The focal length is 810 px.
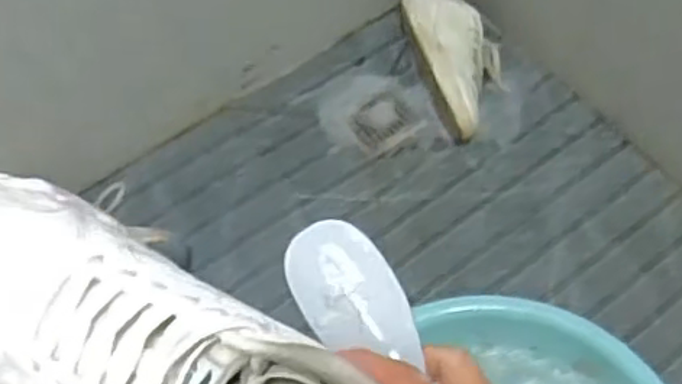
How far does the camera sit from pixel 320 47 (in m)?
1.130

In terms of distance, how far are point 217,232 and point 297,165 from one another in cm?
13.3

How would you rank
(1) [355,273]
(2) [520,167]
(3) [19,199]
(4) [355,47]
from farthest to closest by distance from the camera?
(4) [355,47], (2) [520,167], (1) [355,273], (3) [19,199]

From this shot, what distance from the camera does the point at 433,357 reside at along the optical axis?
1.310 feet

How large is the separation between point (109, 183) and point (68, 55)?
17.0 centimetres

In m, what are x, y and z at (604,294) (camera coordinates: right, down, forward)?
(0.313, 0.122, 0.940)

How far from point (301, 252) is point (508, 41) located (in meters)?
0.784

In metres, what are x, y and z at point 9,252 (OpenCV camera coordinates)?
(-0.135, 0.025, 0.345)

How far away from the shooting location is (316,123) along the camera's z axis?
3.605ft

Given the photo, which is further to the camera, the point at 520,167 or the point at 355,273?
the point at 520,167

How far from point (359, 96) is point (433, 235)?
0.766 feet

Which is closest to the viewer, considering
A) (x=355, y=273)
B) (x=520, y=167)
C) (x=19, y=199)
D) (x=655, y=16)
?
(x=19, y=199)

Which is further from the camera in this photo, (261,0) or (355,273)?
(261,0)

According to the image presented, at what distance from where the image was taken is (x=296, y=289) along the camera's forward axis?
415mm

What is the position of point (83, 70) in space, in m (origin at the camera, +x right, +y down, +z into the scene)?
(-0.300, -0.142, 0.995)

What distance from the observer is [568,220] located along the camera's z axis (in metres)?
0.993

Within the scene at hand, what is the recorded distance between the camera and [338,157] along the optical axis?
1.068 m

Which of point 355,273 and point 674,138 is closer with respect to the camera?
point 355,273

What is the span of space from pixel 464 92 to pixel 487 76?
0.291ft

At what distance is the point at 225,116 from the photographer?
1117 mm

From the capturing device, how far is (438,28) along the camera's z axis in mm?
1054

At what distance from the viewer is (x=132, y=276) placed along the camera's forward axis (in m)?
0.341

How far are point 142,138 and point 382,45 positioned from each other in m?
0.344
